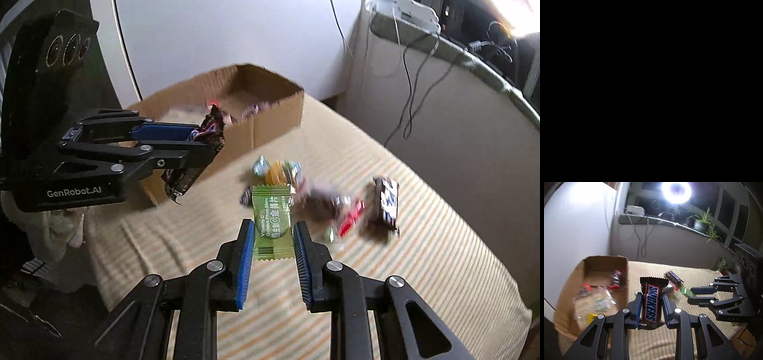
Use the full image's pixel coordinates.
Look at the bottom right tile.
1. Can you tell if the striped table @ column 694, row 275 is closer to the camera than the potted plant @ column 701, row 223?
Yes
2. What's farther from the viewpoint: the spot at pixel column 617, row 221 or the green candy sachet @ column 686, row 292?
The spot at pixel column 617, row 221
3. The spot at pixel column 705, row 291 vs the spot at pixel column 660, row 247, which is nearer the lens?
The spot at pixel column 705, row 291
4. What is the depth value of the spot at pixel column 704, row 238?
629 millimetres
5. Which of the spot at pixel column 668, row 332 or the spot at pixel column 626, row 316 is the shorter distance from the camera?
The spot at pixel column 626, row 316
